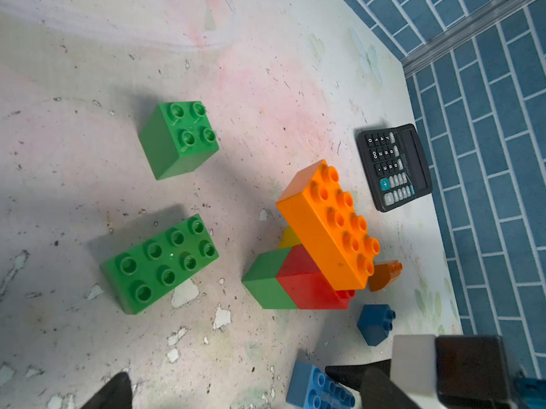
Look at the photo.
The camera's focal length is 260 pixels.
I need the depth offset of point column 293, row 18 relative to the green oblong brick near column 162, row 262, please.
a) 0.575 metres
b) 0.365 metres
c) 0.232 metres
c
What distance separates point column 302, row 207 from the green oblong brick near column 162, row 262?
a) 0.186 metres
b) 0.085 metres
b
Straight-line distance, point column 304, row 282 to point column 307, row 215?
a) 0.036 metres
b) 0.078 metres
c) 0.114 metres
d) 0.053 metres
d
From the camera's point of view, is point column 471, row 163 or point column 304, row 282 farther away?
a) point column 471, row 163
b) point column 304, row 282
a
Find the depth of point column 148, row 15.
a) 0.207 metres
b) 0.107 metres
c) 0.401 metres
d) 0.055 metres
a
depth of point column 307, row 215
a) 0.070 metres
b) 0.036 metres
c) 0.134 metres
c
